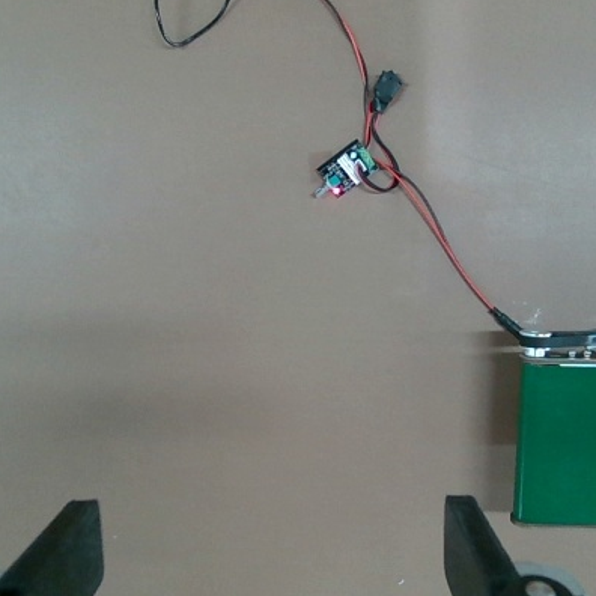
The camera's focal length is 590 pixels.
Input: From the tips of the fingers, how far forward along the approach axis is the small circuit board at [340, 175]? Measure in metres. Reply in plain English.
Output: That'd be 0.413m.
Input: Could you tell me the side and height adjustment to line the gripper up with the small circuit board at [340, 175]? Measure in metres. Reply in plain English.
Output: 0.036m to the right and 0.138m up should do it.
